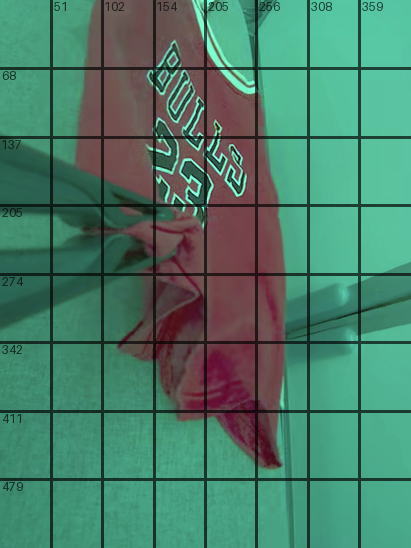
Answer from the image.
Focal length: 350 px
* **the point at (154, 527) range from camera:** 23.0 centimeters.
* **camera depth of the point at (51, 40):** 29.6 centimeters.
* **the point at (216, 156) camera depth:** 34.6 centimeters.
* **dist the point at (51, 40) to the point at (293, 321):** 56.5 centimeters.
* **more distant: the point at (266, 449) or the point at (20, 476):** The point at (266, 449).
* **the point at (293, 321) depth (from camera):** 66.2 centimeters.
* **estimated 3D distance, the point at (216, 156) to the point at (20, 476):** 29.3 centimeters.
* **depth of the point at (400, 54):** 53.8 centimeters.
